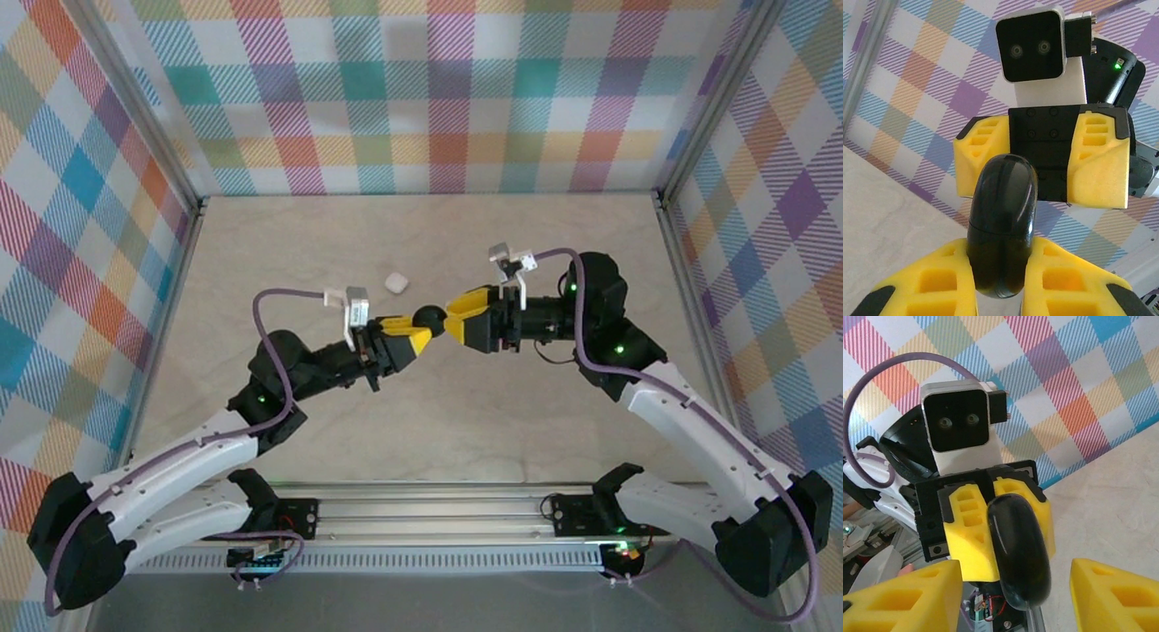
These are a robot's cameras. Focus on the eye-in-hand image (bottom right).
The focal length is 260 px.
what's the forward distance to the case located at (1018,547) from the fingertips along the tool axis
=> ~0.010 metres
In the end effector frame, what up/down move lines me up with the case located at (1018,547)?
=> 0.003 metres up
